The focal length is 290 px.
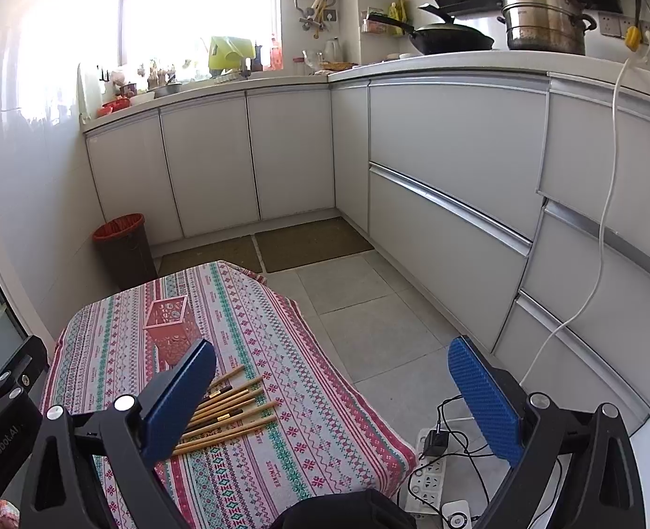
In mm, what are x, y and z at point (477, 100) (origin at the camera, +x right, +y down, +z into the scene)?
(328, -355, 492)

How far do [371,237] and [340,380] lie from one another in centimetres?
84.2

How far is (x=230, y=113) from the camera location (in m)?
1.124

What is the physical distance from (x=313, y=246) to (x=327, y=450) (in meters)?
1.085

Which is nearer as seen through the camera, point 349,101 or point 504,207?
point 504,207

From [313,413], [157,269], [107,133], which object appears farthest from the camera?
[157,269]

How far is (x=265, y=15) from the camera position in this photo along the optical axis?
4.378ft

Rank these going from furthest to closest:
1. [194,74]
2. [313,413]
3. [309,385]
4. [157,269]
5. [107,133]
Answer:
[194,74], [157,269], [107,133], [309,385], [313,413]

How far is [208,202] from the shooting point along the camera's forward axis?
130.0cm

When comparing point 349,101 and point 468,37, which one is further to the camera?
point 349,101

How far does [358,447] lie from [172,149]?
4.306 feet

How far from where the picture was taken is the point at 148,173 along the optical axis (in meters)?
1.115

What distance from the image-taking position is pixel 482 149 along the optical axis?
1.741ft

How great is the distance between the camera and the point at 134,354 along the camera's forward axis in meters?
0.479

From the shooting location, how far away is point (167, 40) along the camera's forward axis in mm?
1222

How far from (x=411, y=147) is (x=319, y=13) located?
139.6 centimetres

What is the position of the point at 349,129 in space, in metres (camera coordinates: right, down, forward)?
(0.103, -0.576, 1.146)

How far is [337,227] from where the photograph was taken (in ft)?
4.943

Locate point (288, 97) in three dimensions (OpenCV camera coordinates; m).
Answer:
(-0.173, -0.768, 1.173)

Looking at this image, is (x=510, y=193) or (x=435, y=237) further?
(x=435, y=237)

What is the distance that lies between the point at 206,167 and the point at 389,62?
0.914 metres

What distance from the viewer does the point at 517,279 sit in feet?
1.721

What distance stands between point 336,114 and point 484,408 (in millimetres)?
1368
